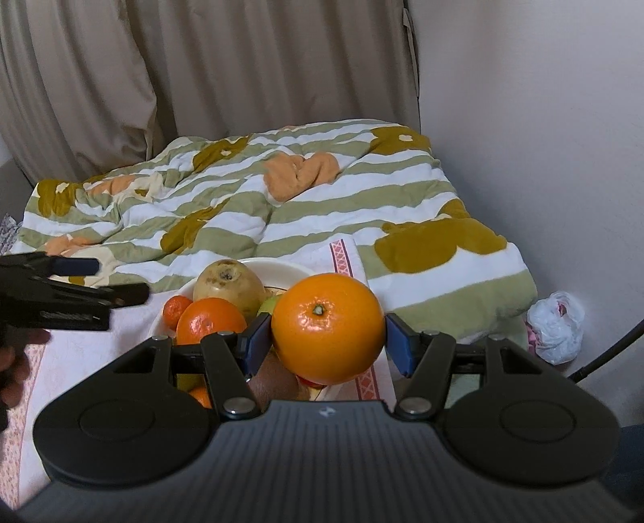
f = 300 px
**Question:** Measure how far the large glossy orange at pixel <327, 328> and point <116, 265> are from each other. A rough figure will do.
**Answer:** Around 79 cm.

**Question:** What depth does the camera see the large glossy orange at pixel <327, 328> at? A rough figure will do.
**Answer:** Maybe 12 cm.

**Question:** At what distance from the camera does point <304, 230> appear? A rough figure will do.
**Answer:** The camera is 69 cm from point <304, 230>.

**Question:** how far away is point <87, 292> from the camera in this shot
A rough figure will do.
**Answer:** It's about 15 cm away.

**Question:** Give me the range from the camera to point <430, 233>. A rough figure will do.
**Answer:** About 48 cm.

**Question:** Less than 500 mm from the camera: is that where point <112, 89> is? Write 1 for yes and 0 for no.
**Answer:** 0

